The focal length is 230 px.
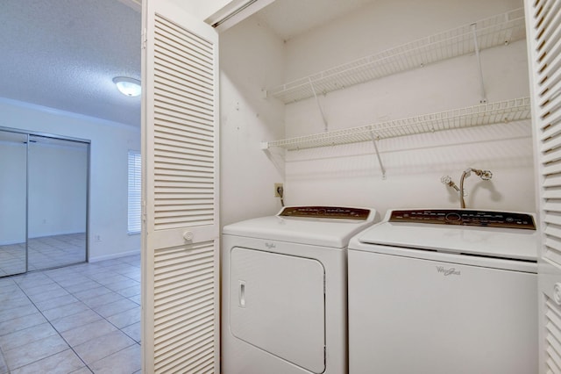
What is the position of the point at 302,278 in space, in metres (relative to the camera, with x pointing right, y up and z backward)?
(0.11, -0.45, -1.15)

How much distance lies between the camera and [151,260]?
1.14 meters

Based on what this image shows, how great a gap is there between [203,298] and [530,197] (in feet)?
6.34

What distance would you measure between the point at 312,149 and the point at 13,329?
3.25m

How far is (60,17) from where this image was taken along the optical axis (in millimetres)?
2016

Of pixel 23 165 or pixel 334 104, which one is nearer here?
pixel 334 104

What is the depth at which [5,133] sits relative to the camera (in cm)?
367

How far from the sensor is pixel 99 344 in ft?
6.54

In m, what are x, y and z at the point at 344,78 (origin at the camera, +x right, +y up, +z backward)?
(0.51, 0.86, -1.86)

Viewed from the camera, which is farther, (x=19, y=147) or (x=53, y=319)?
(x=19, y=147)

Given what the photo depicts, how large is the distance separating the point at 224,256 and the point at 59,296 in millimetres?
2940

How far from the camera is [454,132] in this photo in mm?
1489

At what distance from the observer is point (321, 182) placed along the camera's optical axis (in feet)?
6.72

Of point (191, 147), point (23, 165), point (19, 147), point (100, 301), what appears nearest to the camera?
point (191, 147)

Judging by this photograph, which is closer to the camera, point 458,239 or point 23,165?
point 458,239

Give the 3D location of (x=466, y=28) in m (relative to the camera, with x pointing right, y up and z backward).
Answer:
(1.10, 0.93, -1.37)

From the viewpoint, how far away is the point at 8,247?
482 centimetres

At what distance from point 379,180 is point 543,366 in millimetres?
1230

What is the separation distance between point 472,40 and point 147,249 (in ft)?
7.04

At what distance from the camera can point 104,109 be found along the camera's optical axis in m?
4.11

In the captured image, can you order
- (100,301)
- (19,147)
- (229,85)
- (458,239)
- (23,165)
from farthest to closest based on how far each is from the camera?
(19,147) > (23,165) > (100,301) > (229,85) > (458,239)

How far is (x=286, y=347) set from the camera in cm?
120

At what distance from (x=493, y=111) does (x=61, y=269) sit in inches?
230
